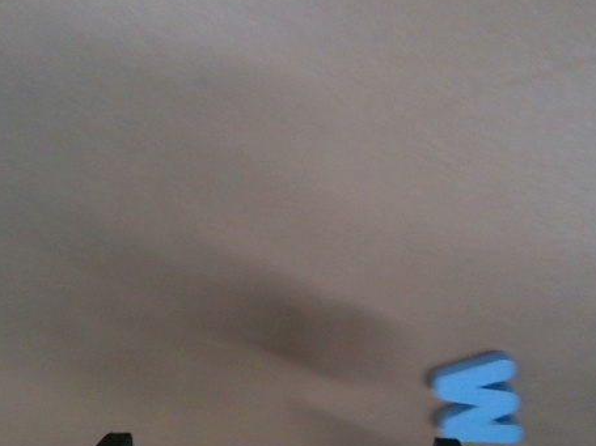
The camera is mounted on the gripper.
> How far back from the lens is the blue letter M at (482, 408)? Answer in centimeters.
20.9
